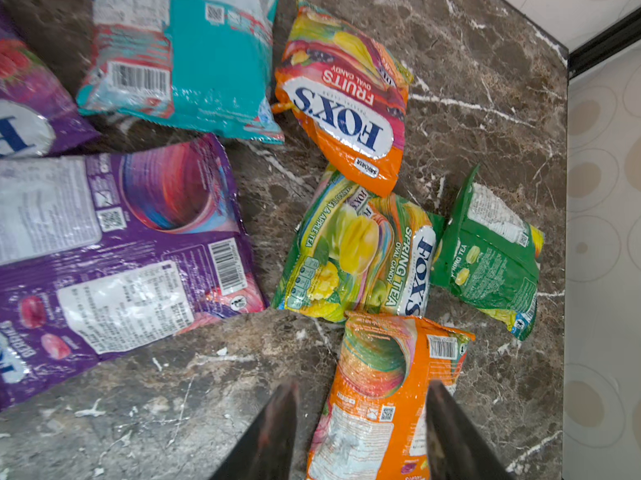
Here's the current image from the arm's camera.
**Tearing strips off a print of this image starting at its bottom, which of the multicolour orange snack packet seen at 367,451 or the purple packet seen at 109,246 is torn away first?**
The multicolour orange snack packet.

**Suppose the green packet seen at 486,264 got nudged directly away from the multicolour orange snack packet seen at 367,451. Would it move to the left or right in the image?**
Right.

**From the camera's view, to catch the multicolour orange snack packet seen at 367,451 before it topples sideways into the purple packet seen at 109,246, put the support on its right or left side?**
Left.

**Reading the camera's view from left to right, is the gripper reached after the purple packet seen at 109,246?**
Yes.

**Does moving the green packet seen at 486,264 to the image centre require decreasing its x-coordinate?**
Yes.

